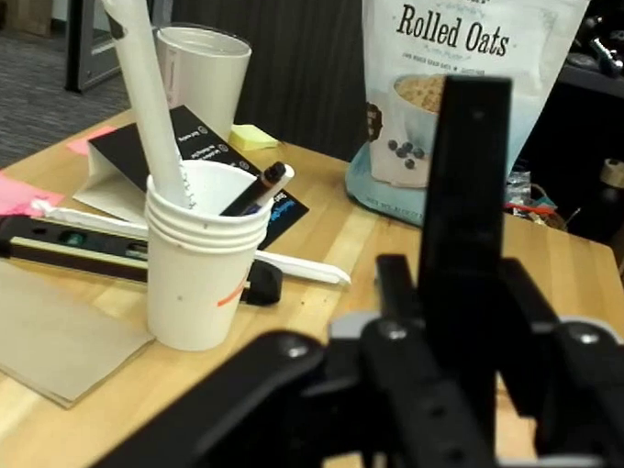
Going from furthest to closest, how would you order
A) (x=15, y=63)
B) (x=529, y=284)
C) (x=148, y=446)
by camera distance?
(x=15, y=63)
(x=529, y=284)
(x=148, y=446)

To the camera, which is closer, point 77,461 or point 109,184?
point 77,461

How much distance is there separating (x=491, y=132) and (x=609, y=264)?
2.140ft

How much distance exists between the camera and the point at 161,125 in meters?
0.36

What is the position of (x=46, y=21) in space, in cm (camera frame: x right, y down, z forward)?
(-168.0, -134.8, 430.7)

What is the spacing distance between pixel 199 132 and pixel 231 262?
293 mm

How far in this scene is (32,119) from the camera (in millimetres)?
3266

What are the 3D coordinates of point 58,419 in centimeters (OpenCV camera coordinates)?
(-14.7, 10.8, 39.6)

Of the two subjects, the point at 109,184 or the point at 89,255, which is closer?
the point at 89,255

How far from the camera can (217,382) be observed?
0.11 m

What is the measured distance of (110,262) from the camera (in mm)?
518

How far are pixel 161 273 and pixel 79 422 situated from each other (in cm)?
10.1

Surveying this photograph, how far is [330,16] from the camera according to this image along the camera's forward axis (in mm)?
1064

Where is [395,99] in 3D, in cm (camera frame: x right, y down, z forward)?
(8.2, -13.1, 65.3)

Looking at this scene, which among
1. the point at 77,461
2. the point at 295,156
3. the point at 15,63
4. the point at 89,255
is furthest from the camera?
the point at 15,63

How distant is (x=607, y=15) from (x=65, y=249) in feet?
2.90

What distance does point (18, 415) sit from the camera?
15.49 inches

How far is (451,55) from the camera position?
620 mm

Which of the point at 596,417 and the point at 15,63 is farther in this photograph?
the point at 15,63

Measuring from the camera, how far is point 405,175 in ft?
2.22

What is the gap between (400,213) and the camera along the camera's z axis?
0.71 metres

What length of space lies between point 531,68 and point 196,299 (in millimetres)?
392

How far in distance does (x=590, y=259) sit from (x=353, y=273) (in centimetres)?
30.5
